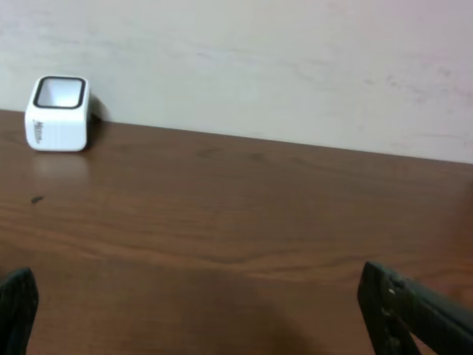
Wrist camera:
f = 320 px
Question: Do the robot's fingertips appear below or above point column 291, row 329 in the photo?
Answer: above

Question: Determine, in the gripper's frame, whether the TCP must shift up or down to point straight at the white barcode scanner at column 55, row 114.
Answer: down

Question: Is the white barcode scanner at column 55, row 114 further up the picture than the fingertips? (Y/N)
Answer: Y

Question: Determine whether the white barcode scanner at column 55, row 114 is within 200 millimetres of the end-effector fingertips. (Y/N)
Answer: N

